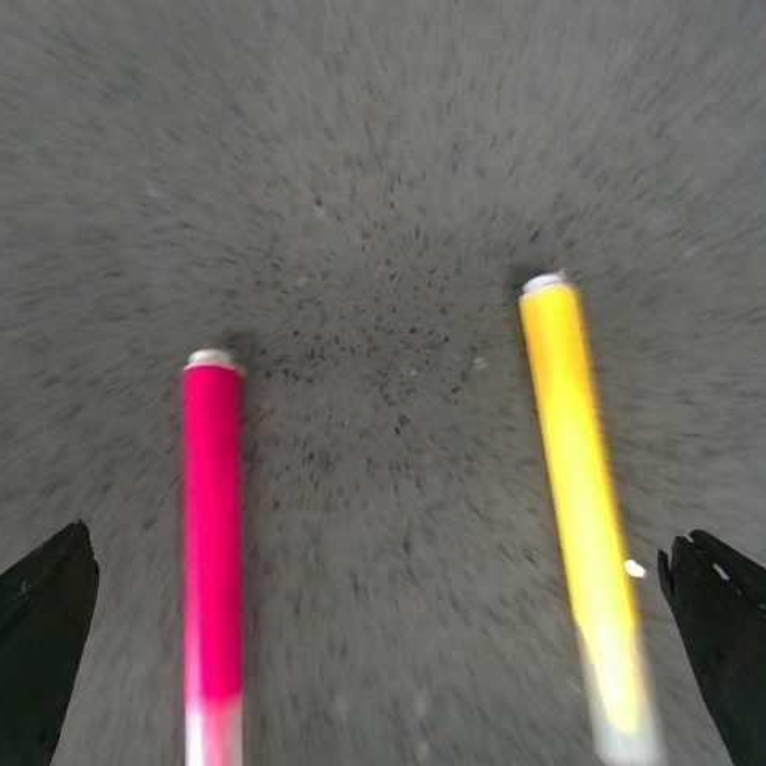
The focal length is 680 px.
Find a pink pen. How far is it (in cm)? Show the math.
Location: (213, 544)
Edge pixels: (182, 557), (241, 557)
Size in the image = 241 - 182 = 59 px
Actual size ≈ 1.6 cm
Depth = focal length · actual size / size in the image = 680 · 1.6 / 59 = 18.4 cm
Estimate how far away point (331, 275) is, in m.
0.213
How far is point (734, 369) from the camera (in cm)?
19.6
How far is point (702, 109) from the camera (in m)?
0.215
